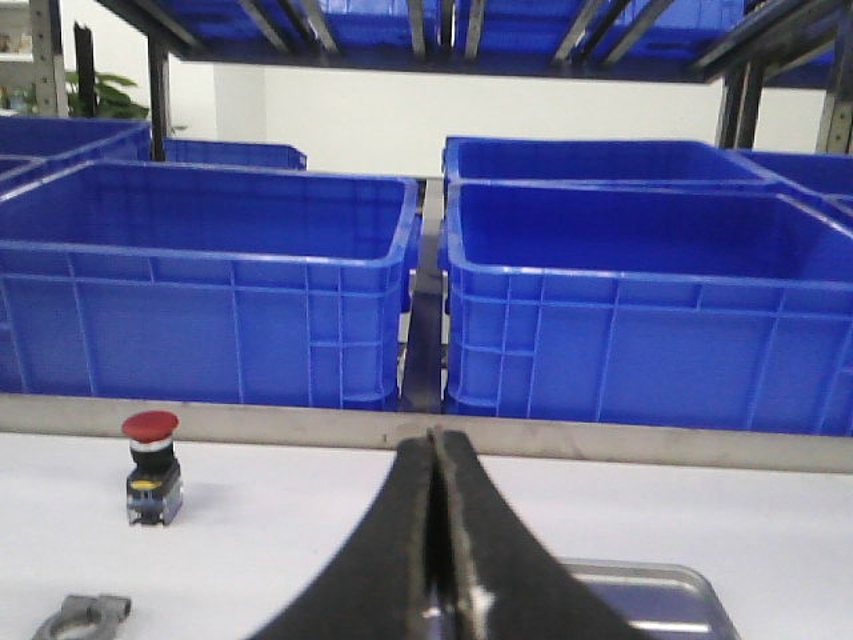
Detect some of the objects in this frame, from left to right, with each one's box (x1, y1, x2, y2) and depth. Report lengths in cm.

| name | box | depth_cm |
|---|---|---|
| blue plastic bin | [0, 163, 420, 409] | 56.3 |
| blue plastic bin | [0, 117, 151, 171] | 113.3 |
| blue plastic bin | [442, 184, 853, 436] | 55.1 |
| blue plastic bin | [445, 137, 772, 189] | 109.0 |
| gray tray | [561, 560, 740, 640] | 41.9 |
| blue plastic bin | [738, 151, 853, 195] | 104.1 |

